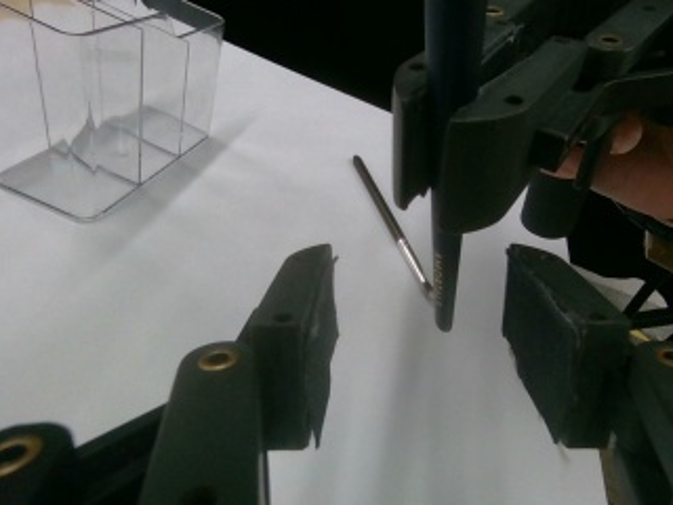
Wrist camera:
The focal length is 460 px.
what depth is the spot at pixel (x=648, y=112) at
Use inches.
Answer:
Estimated at 3.8 inches.
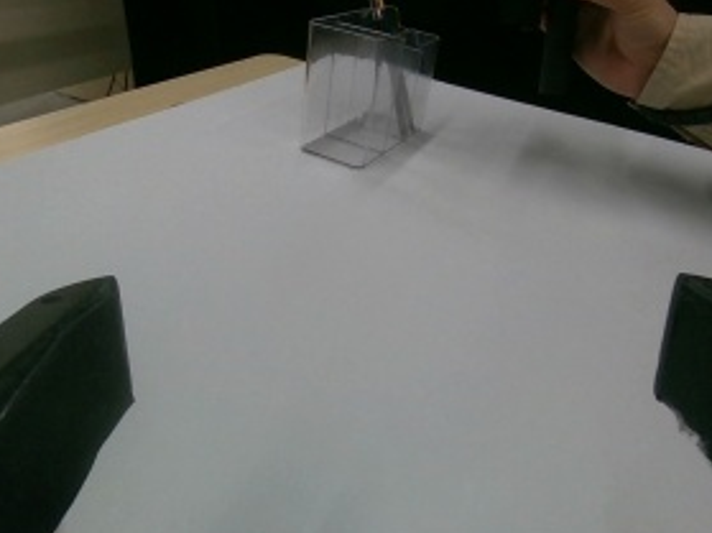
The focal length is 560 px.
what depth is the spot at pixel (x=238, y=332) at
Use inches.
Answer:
Estimated at 10.6 inches.
